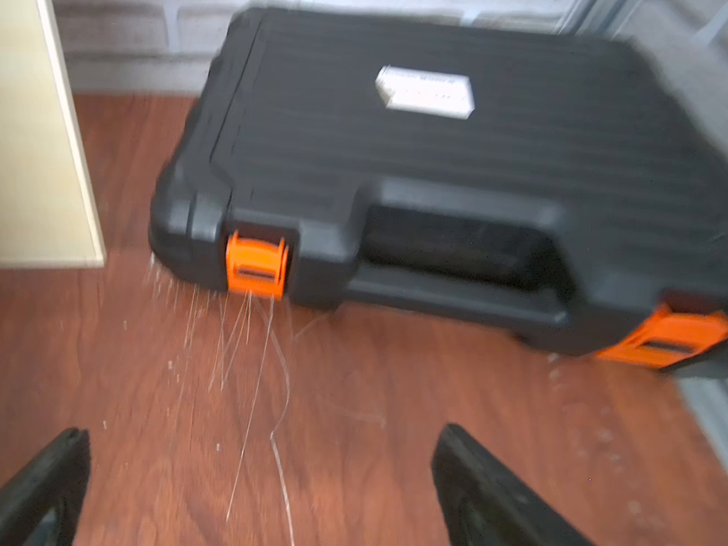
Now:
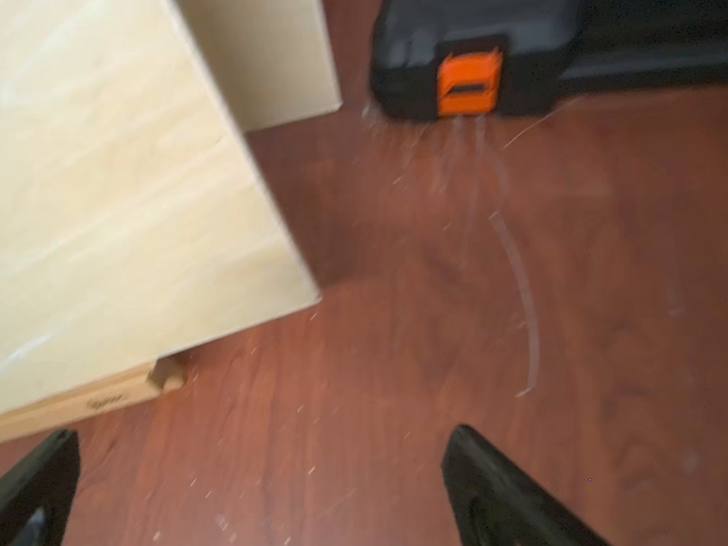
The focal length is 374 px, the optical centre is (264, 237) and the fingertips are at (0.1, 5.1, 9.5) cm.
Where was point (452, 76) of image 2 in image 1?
[237, 258]
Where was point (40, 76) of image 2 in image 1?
out of view
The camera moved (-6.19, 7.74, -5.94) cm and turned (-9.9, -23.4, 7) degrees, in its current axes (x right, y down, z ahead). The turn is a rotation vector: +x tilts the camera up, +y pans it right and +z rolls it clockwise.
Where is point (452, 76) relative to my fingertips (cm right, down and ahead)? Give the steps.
Same point in image 1: (237, 258)
Lens distortion: small, but non-square pixels can throw off triangulation
Estimated depth ≈ 26.7 cm
Right of the camera ≈ 13.5 cm
Down from the camera ≈ -10.8 cm
From the fingertips = (right, down, depth) - fingertips = (13.5, -10.8, 26.7) - (0.1, 5.1, 9.5) = (13.4, -15.9, 17.2) cm
Between the fingers? no
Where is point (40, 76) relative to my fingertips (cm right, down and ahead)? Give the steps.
Same point in image 1: out of view, so can't triangulate
Estimated depth ≈ 15.2 cm
Right of the camera ≈ -9.1 cm
Down from the camera ≈ -6.1 cm
From the fingertips = (right, down, depth) - fingertips = (-9.1, -6.1, 15.2) - (0.1, 5.1, 9.5) = (-9.2, -11.2, 5.7) cm
Between the fingers? no
